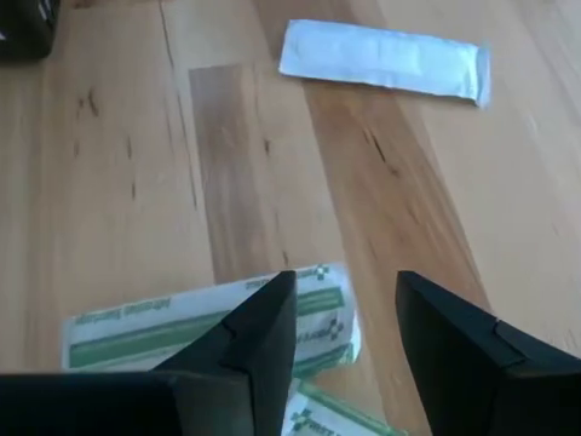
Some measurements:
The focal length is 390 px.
the green-and-white packet at pixel column 168, row 333 camera range: 5 in.
point column 421, row 334 vs the white strip wrapper at pixel column 385, row 59 nearer camera: Point column 421, row 334.
est. distance the white strip wrapper at pixel column 385, row 59 to the green-and-white packet at pixel column 168, row 333: 5 in.
point column 26, row 319 / point column 467, row 86 distance: 7 in.
depth to point column 570, row 74: 6 in.
depth difference (point column 512, row 79 farther than point column 522, row 336): 4 in.
